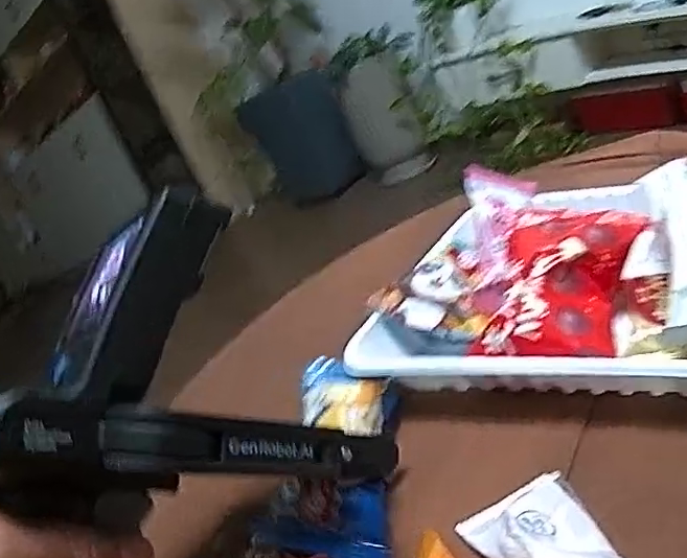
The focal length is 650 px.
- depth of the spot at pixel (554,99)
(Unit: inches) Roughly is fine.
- 87 inches.
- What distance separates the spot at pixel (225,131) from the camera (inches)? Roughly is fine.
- 126 inches.
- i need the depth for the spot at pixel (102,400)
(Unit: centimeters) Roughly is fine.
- 21 centimeters.
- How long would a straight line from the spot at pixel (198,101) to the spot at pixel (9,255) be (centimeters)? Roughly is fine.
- 277 centimeters.
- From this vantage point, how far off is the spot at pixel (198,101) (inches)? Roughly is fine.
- 124 inches.
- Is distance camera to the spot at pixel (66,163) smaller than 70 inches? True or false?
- False.
